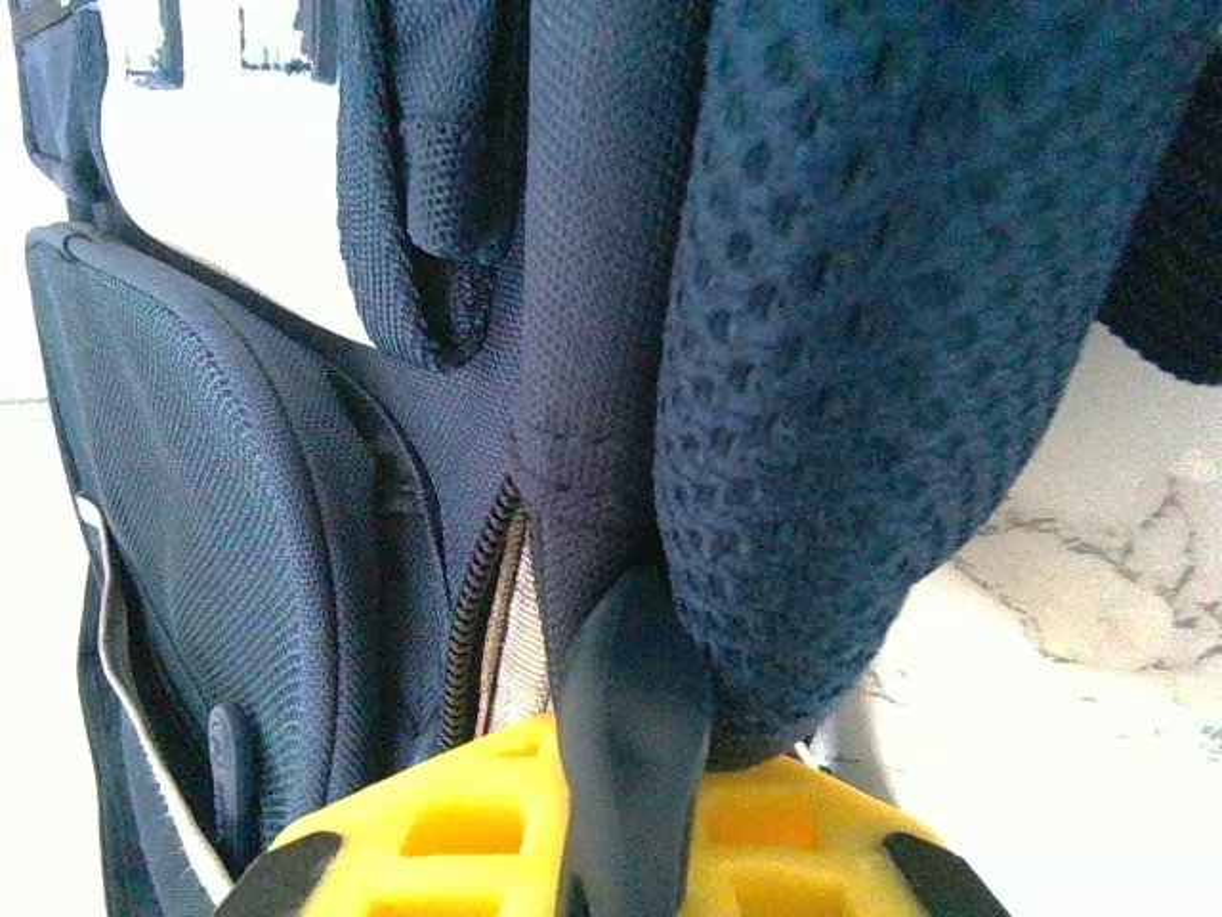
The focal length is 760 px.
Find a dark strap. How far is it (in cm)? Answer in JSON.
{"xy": [631, 705], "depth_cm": 6.5}
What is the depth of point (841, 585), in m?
0.065
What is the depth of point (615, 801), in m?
0.061
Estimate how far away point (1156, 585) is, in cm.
8.3
